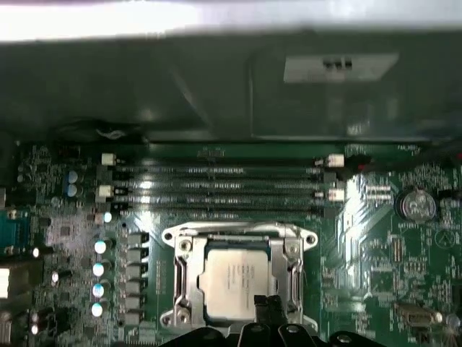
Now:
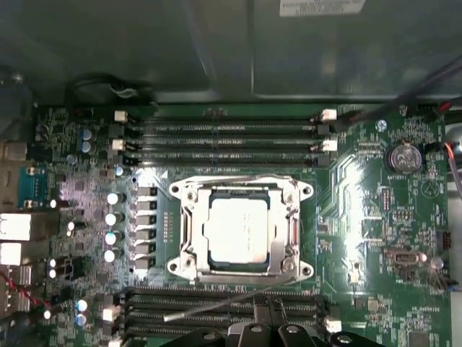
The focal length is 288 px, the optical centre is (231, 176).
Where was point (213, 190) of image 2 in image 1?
[209, 239]
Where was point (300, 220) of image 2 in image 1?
[303, 271]
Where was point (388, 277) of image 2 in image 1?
[399, 335]
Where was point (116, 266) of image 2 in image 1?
[105, 319]
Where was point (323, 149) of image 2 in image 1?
[329, 198]
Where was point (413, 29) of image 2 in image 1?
[437, 92]
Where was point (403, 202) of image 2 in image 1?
[415, 252]
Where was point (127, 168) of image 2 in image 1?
[116, 212]
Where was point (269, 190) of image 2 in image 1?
[270, 239]
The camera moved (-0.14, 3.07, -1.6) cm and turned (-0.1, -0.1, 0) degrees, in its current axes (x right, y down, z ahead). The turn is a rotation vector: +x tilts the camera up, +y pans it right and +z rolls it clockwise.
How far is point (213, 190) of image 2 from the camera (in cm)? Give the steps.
Same point in image 1: (209, 239)
Lens distortion: small
Without the rotation = (209, 239) rotated by (0.1, 0.1, 0) degrees = (210, 238)
Shift in y = 238 - 190 = 48 px
Pixels from centre = 238 - 176 = 62 px
Depth = (focal length * move down - pixels from centre * move ahead) / shift = (288 * 3.07 - 62 * (-1.6)) / 48 = (884.16 - (-99.2)) / 48 = 983.36 / 48 = 20.5 cm
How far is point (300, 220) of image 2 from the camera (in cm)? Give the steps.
Same point in image 1: (303, 271)
Lens distortion: small
Without the rotation = (303, 271) rotated by (0.1, 0.1, 0) degrees = (303, 270)
Shift in y = 270 - 220 = 50 px
Pixels from centre = 270 - 176 = 94 px
Depth = (focal length * move down - pixels from centre * move ahead) / shift = (288 * 3.07 - 94 * (-1.6)) / 50 = (884.16 - (-150.4)) / 50 = 1034.56 / 50 = 20.7 cm
